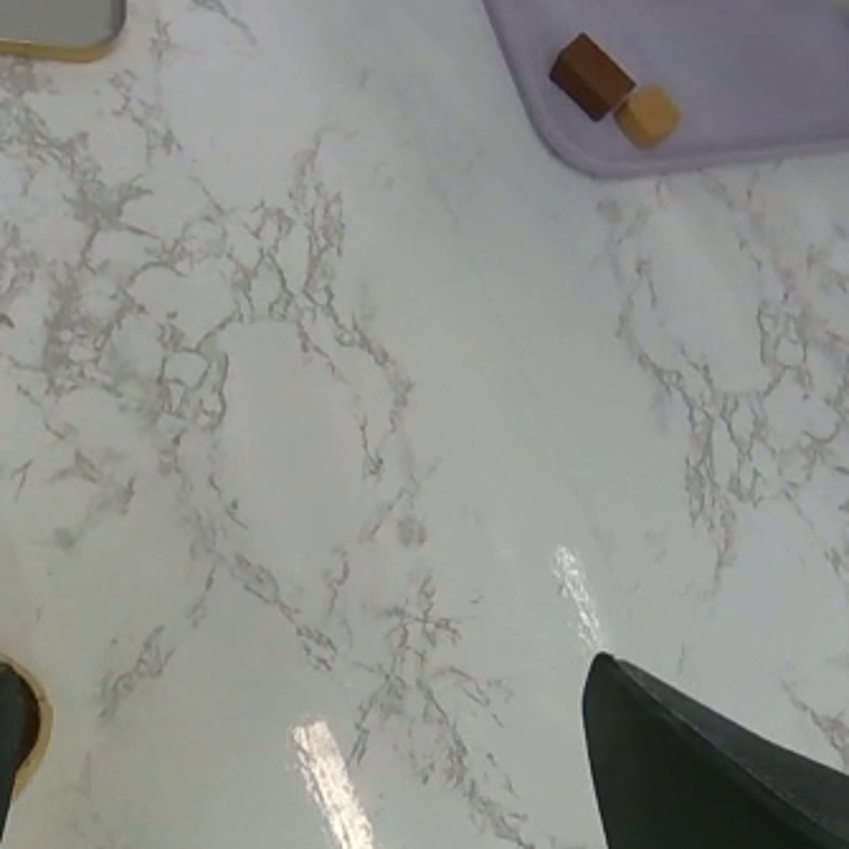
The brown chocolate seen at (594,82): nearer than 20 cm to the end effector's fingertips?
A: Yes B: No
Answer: B
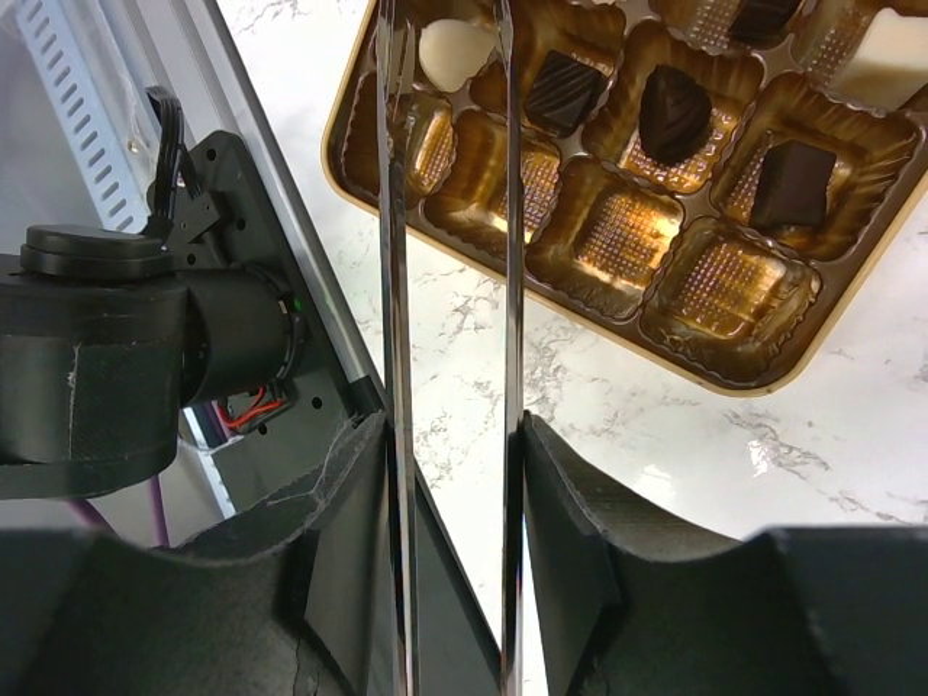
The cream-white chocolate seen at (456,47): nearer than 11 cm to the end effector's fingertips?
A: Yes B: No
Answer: B
